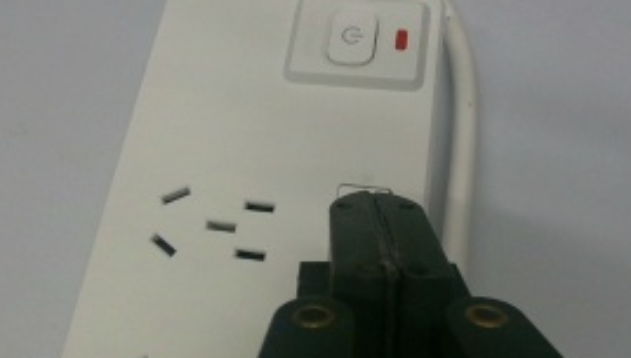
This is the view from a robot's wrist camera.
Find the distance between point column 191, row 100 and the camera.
14.7 centimeters.
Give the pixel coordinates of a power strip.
column 217, row 158
